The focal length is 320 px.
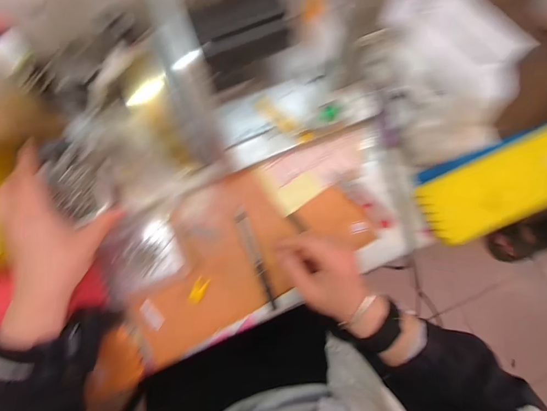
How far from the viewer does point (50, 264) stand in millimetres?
306

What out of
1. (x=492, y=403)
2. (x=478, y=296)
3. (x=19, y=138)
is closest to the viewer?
(x=492, y=403)

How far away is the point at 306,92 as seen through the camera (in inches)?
16.98

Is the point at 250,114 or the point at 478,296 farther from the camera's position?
the point at 478,296

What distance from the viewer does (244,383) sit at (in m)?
0.742

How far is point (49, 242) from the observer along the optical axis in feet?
1.000

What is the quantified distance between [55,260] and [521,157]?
0.539 meters

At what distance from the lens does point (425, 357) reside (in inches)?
13.61

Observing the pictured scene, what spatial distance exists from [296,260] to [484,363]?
223 mm

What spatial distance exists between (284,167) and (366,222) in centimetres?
12.9

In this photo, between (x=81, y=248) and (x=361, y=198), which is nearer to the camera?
(x=81, y=248)

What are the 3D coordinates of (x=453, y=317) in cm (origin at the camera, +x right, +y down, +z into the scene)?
(57.3, 35.7, 101.8)

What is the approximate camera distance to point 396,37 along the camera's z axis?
44.4 cm

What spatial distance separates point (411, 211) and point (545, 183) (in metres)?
0.162

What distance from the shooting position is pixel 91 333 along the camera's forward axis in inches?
14.52

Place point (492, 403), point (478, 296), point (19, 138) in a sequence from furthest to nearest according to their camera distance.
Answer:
point (478, 296)
point (19, 138)
point (492, 403)

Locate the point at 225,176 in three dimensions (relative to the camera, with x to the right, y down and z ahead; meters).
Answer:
(-0.062, -0.037, 0.414)

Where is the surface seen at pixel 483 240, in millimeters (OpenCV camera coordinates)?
(703, 117, 1073)

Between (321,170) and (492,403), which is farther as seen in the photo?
(321,170)

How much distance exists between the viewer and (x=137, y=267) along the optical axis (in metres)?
0.408

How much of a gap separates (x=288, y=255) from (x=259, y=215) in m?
0.085

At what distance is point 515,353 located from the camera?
1.021m

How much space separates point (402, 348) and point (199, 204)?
11.36 inches
